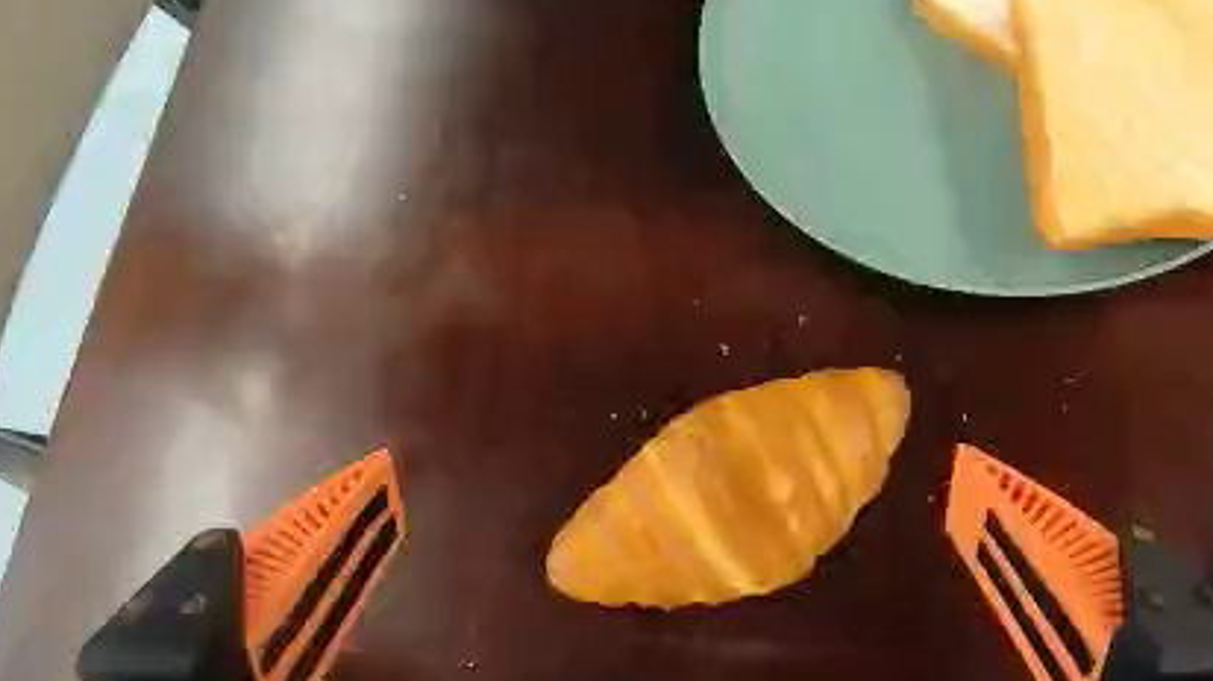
Prompt: How far should the jaws open to grab the golden ridged croissant located at (759, 474) (mm)? Return JSON.
Response: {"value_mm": 66}

Prompt: So how far away from us is the golden ridged croissant located at (759, 474) in this picture (mm)? Return JSON.
Response: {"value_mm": 231}

Prompt: What's the physical length of the golden ridged croissant located at (759, 474) (mm)? Return JSON.
Response: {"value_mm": 121}

Prompt: what is distance between the golden ridged croissant located at (759, 474) and the round grey-green plate located at (864, 121)
Measure in mm. Return JSON.
Response: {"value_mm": 169}

